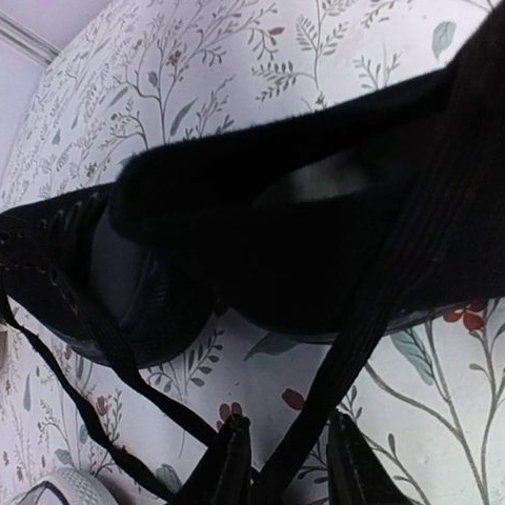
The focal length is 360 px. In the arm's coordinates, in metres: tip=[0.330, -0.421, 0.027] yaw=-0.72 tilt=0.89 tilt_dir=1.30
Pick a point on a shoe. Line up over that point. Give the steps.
Shoe: pixel (159, 315)
Going straight down, the gripper lands at: (300, 425)
Offset right in the picture ≈ -0.040 m
Offset up in the picture ≈ 0.034 m
Picture right, in the arm's axes = (cos(yaw), sin(yaw)) = (cos(-0.72), sin(-0.72)) = (0.752, -0.659)
Picture up, in the arm's axes = (-sin(yaw), cos(yaw)) = (0.659, 0.752)
Move = offset right × picture right + offset up × picture up = -0.040 × (0.752, -0.659) + 0.034 × (0.659, 0.752) = (-0.008, 0.052) m
Goal = tip + move = (0.330, -0.421) + (-0.008, 0.052) = (0.322, -0.369) m
Distance to move = √((-0.008)² + 0.052²) = 0.053 m
Lined up to begin with (within 0.02 m)? 0.053 ≥ 0.02, so no
